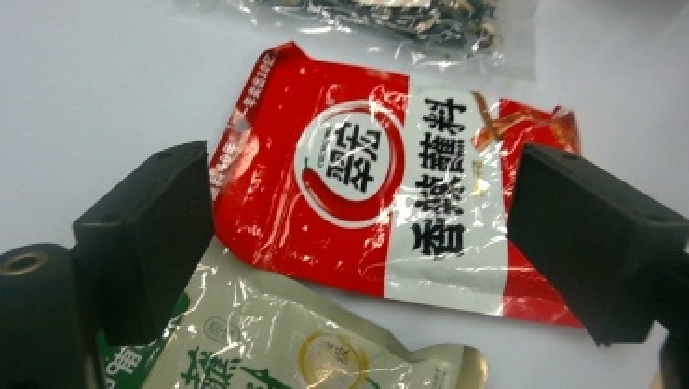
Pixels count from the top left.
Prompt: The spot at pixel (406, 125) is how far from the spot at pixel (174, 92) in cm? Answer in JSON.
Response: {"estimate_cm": 15.1}

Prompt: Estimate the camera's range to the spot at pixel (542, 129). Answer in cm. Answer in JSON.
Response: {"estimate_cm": 24.1}

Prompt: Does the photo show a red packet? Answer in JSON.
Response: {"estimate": true}

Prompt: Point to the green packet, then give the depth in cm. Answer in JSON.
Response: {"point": [287, 362], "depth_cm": 17.1}

